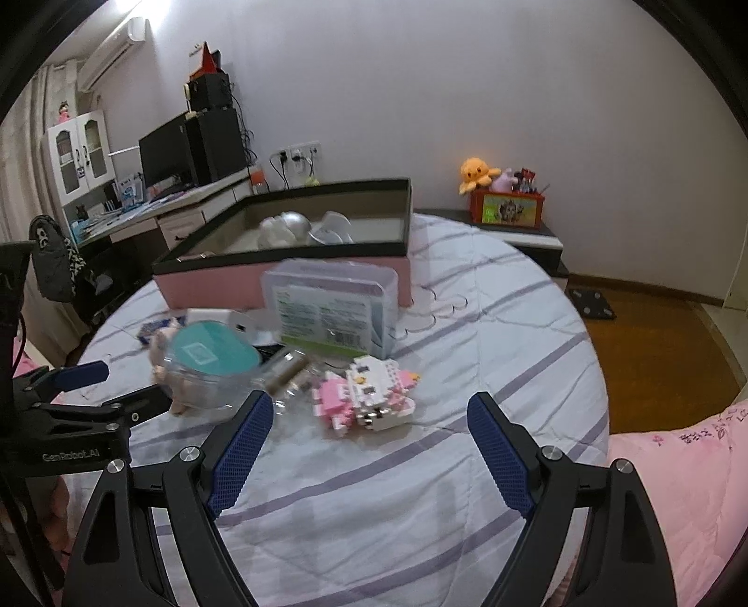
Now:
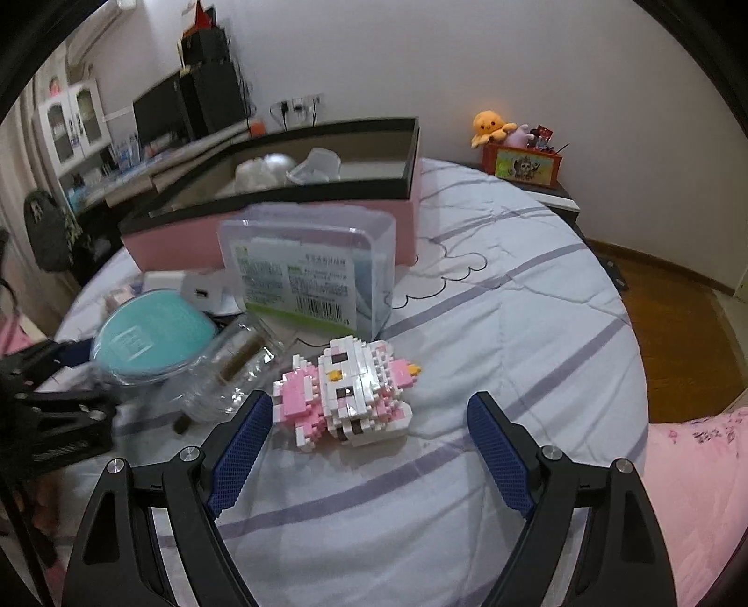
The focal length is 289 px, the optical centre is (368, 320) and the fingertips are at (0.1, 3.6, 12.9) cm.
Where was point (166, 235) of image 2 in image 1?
[200, 277]
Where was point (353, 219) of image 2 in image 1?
[368, 274]
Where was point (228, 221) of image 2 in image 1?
[271, 271]
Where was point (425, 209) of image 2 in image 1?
[418, 261]
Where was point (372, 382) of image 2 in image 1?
[387, 383]
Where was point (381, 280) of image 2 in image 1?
[388, 318]
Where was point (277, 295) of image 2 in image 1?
[309, 329]
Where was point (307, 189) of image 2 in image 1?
[328, 248]
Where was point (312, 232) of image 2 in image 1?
[339, 283]
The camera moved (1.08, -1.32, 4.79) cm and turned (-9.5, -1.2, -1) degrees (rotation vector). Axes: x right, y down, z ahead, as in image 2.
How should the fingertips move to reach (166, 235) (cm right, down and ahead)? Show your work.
Same point in image 1: (200, 277)
Lens distortion: too large to triangulate
Depth ≈ 18.4 cm
Right of the camera ≈ -16.3 cm
Down from the camera ≈ -6.9 cm
From the fingertips = (right, down, depth) − fingertips = (-16.3, -6.9, 18.4) − (0.1, 3.6, 12.9) = (-16.4, -10.5, 5.5) cm
Between the fingers? no
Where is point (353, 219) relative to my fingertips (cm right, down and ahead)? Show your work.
Same point in image 1: (368, 274)
Lens distortion: too large to triangulate
Depth ≈ 11.4 cm
Right of the camera = (x − centre x) × depth / focal length = (353 − 368) × 11.4 / 289 = -0.6 cm
Down from the camera = (y − centre y) × depth / focal length = (219 − 320) × 11.4 / 289 = -4.0 cm
From the fingertips = (right, down, depth) − fingertips = (-0.6, -4.0, 11.4) − (0.1, 3.6, 12.9) = (-0.7, -7.6, -1.5) cm
Between the fingers? no
